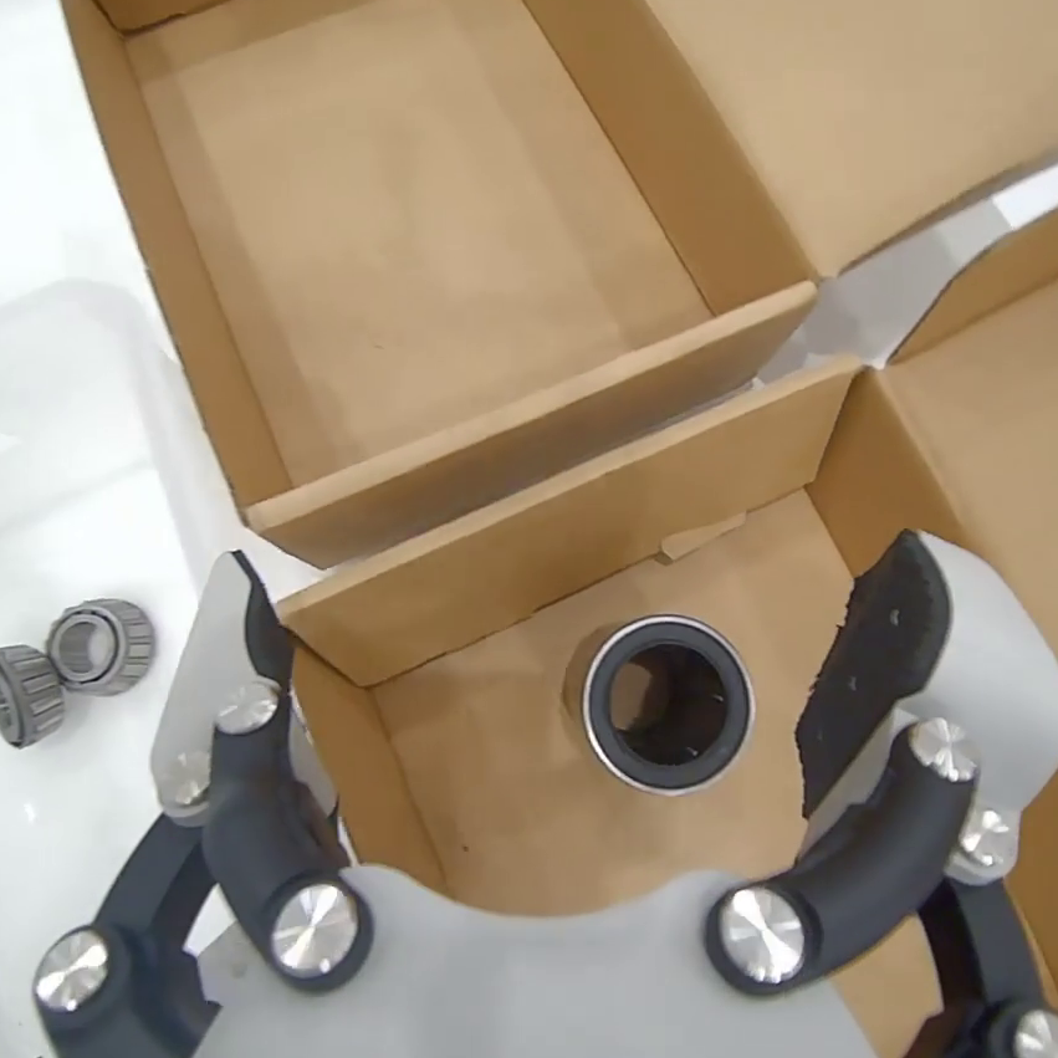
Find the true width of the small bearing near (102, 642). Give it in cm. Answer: It measures about 3.8 centimeters.
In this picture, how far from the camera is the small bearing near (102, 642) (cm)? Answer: I'd estimate 22.3 centimeters.
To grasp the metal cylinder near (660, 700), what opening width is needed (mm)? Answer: 52 millimeters
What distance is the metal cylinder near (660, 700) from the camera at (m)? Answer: Looks like 0.226 meters.
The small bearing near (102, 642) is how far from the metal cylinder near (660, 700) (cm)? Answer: It's about 21.6 centimeters.
